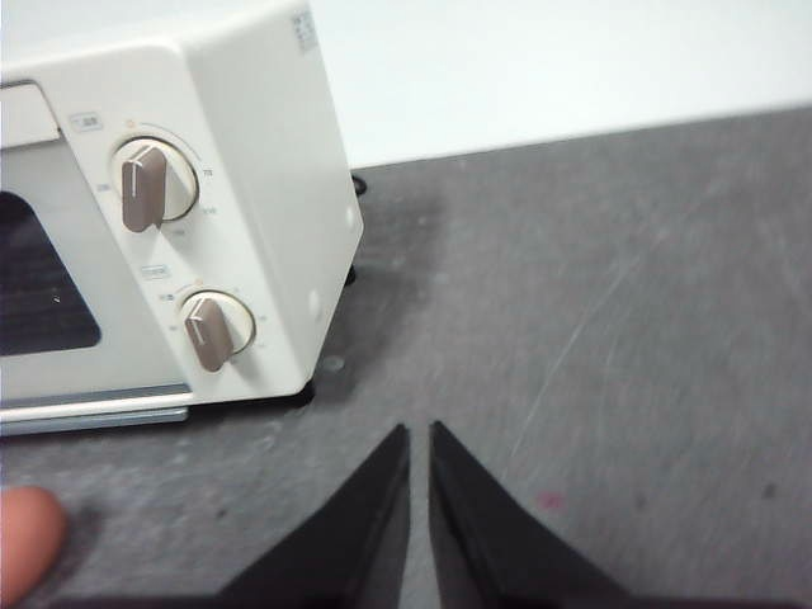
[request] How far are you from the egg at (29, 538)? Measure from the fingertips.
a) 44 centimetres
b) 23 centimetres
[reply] b
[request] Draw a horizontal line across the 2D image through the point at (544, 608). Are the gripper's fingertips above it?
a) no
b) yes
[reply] b
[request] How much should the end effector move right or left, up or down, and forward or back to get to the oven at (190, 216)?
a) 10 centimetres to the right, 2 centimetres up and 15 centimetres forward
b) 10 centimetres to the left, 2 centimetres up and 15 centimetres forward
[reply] b
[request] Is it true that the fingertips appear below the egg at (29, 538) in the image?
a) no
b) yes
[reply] a
